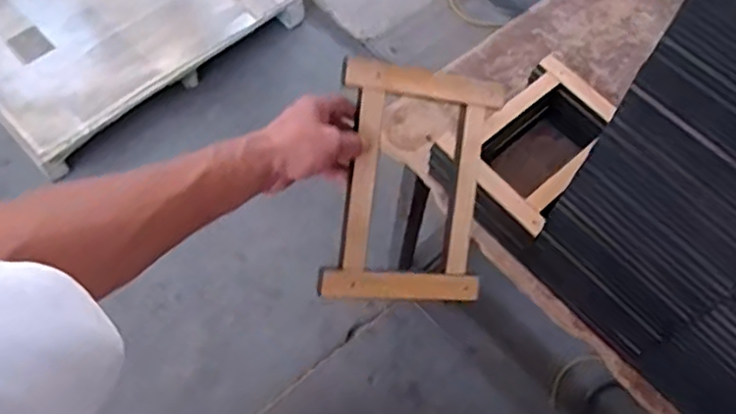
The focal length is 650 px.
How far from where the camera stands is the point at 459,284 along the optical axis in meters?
0.674

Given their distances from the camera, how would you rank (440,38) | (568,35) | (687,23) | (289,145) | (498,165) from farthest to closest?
(440,38) > (568,35) > (498,165) > (289,145) > (687,23)

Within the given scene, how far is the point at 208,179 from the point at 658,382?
2.356 ft

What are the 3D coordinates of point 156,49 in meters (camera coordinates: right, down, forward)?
(-0.610, -0.455, 1.870)

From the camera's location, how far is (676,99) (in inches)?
20.19

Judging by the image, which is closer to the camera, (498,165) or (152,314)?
(498,165)

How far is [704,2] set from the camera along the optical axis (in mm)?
434

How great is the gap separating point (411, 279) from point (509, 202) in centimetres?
20.8

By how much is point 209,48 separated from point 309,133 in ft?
4.628

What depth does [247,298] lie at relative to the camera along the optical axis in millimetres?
1579

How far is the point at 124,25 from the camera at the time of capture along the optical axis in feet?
6.246

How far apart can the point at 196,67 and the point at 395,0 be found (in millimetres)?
710

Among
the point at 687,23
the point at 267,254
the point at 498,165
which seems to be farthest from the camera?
the point at 267,254

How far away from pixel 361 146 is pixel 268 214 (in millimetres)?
1044

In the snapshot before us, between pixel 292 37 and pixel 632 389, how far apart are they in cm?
154.0

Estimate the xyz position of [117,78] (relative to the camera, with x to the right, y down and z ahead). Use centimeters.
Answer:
(-69.7, -35.6, 180.0)

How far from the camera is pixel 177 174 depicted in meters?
0.476

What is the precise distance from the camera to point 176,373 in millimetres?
1469

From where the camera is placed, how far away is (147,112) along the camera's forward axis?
183.9 centimetres

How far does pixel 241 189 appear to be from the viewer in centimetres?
52.6

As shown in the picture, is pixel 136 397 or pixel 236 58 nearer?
pixel 136 397

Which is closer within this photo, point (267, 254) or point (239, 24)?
point (267, 254)

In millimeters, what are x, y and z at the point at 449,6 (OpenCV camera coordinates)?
(280, -685, 2211)
